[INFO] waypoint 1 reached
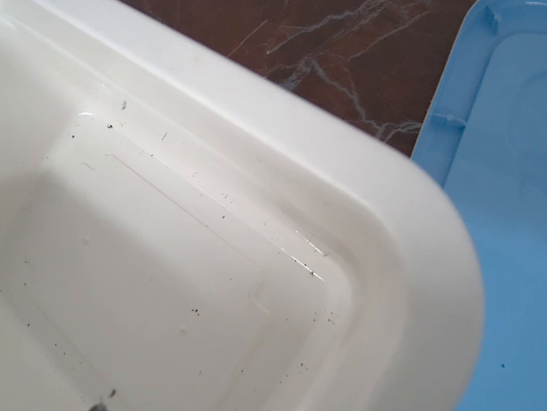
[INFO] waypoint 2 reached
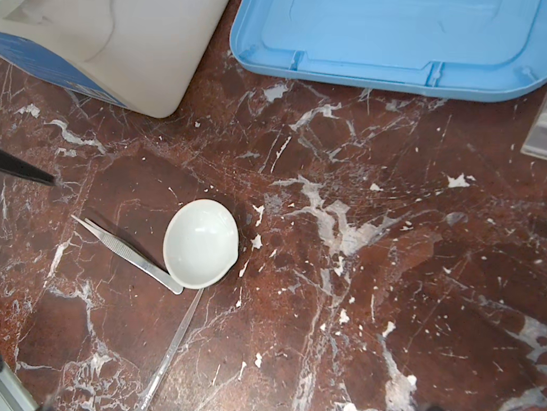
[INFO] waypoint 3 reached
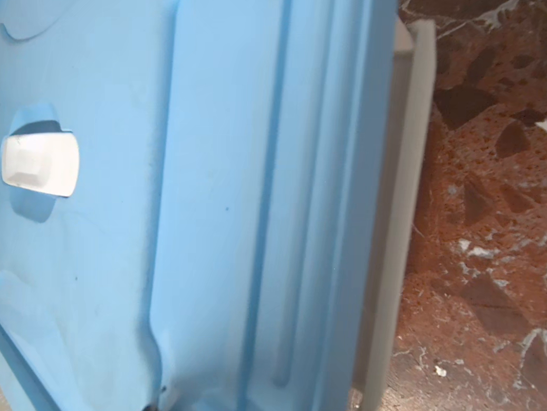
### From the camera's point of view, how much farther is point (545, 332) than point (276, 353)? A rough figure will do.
12 centimeters

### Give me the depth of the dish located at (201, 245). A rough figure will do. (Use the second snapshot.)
28 centimeters

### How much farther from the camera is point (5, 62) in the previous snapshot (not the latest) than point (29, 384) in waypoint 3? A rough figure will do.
34 centimeters

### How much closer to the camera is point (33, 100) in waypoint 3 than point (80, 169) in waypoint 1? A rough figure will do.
12 centimeters

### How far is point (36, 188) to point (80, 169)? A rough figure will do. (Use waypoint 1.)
5 centimeters

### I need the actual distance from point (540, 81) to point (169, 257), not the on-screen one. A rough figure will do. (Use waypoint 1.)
27 centimeters

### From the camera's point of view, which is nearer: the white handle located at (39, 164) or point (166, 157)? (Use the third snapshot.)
point (166, 157)

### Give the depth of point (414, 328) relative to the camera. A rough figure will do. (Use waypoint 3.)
24 centimeters

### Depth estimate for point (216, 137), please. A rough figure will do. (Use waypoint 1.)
10 centimeters

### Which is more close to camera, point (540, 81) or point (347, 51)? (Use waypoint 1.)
point (540, 81)

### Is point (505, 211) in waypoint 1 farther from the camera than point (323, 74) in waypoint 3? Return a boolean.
true

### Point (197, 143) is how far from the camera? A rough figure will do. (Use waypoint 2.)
33 centimeters

